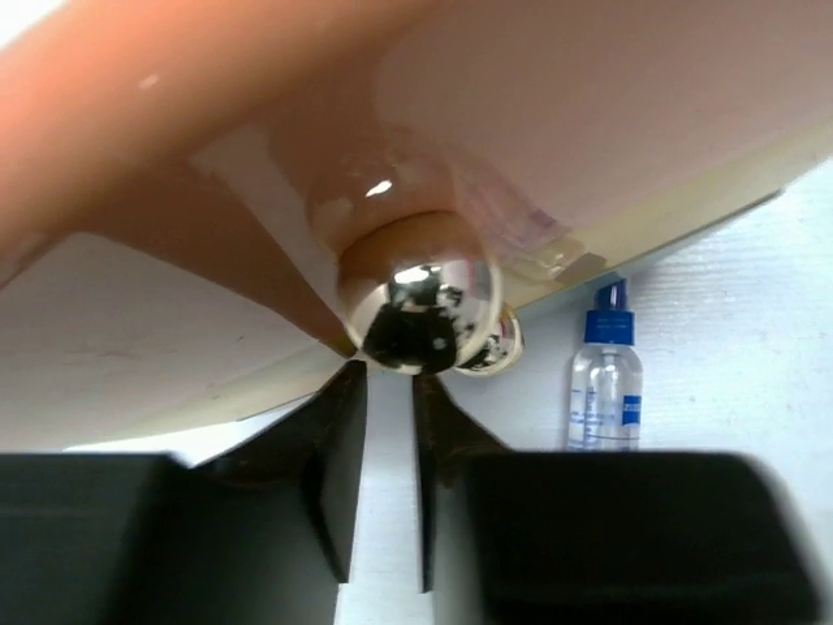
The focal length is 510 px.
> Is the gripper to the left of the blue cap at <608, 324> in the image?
Yes.
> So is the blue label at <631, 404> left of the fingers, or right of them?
Right.
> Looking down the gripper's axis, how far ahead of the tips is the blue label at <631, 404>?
Approximately 3.6 centimetres.
